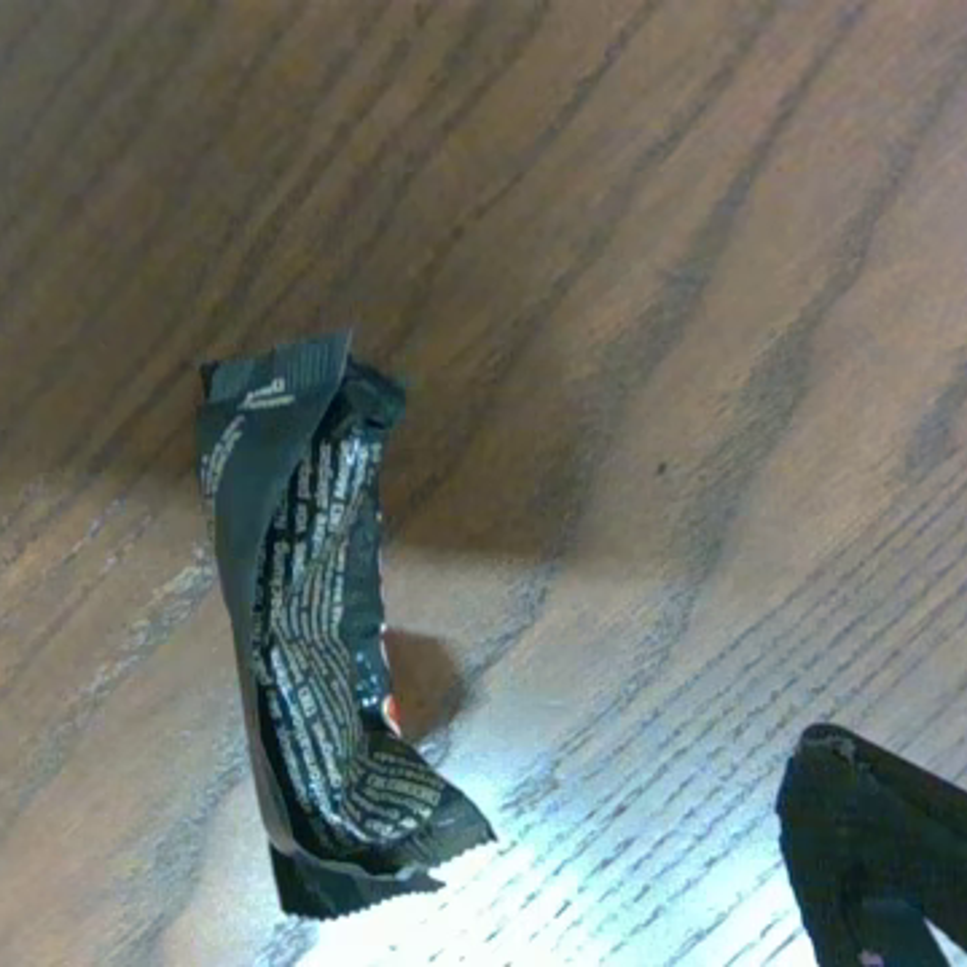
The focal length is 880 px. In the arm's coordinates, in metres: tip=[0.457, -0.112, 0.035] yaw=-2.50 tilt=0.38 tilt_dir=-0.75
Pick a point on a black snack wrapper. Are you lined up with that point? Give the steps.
Black snack wrapper: at (372, 820)
Spot straight below the gripper: (367, 719)
Offset right in the picture ≈ 0.001 m
Offset up in the picture ≈ -0.012 m
Picture right, in the arm's axes = (cos(yaw), sin(yaw)) = (cos(-2.50), sin(-2.50)) = (-0.801, -0.598)
Picture up, in the arm's axes = (-sin(yaw), cos(yaw)) = (0.598, -0.801)
Move = offset right × picture right + offset up × picture up = 0.001 × (-0.801, -0.598) + (-0.012) × (0.598, -0.801) = (-0.008, 0.009) m
Goal = tip + move = (0.457, -0.112) + (-0.008, 0.009) = (0.449, -0.103) m
Distance to move = √((-0.008)² + 0.009²) = 0.012 m
Lined up (within 0.02 m)? 0.012 < 0.02, so yes
